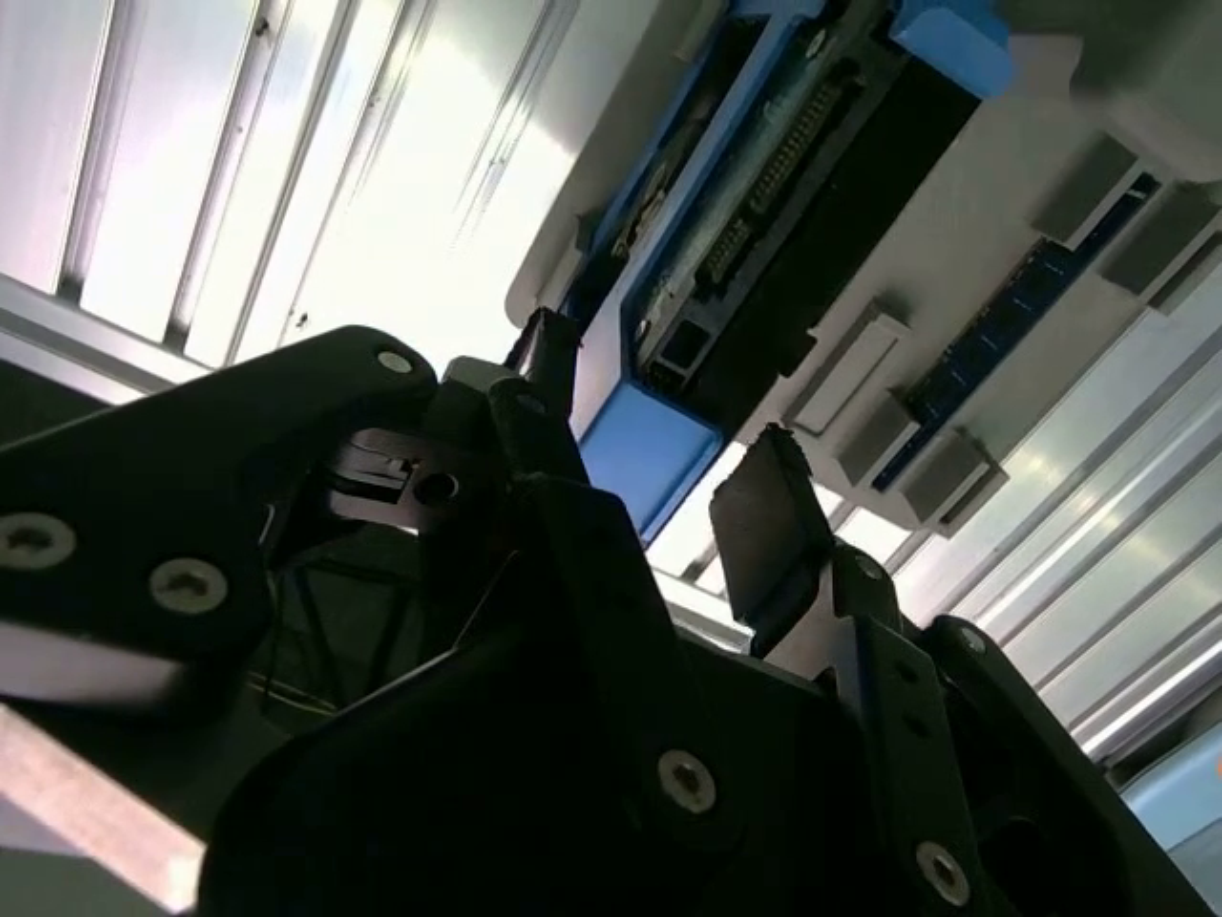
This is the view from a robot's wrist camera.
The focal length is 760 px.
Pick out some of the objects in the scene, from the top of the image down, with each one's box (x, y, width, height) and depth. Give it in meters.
blue plastic holder: [890, 0, 124, 99]; 0.099 m
blue plastic holder: [573, 0, 252, 543]; 0.136 m
blue plastic holder: [1123, 724, 99, 126]; 0.389 m

